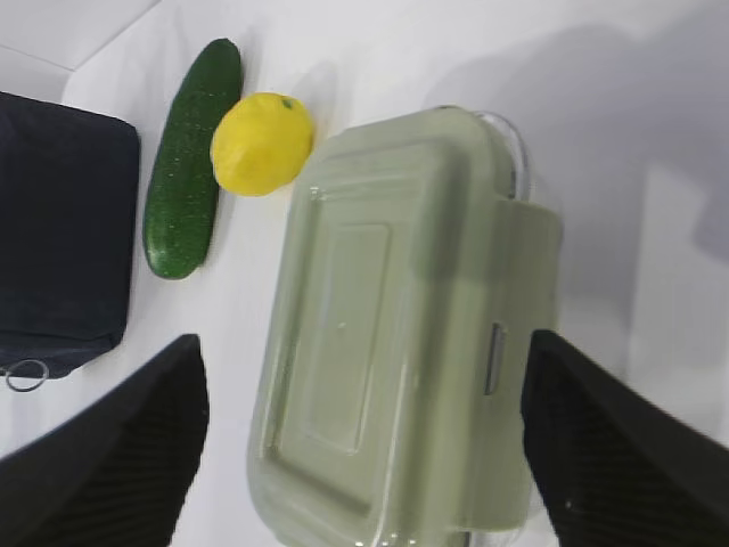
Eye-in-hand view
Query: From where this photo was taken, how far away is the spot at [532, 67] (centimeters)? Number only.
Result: 21.2
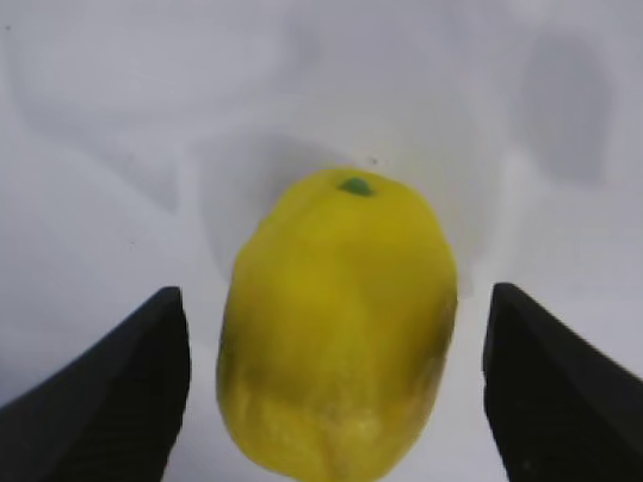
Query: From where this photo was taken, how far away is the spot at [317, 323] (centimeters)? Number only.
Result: 10.6
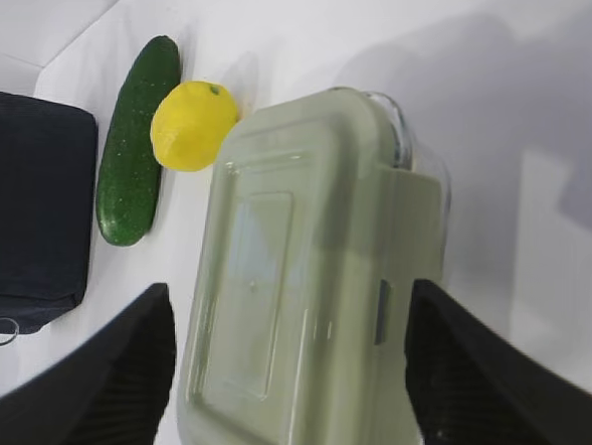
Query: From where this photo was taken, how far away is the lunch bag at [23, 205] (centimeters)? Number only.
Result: 45.2
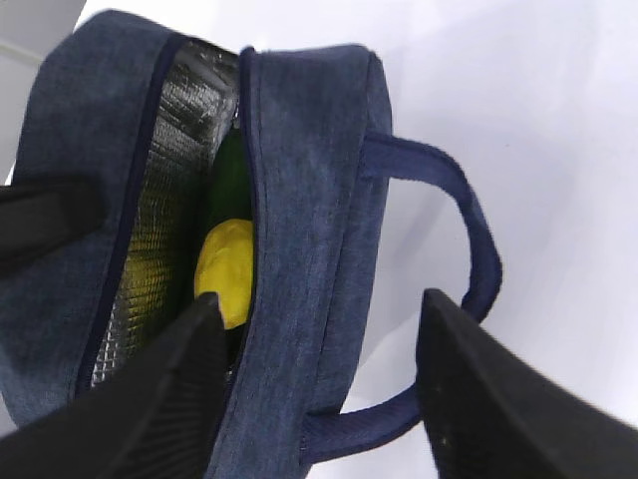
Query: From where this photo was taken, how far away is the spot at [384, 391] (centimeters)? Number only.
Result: 37.8
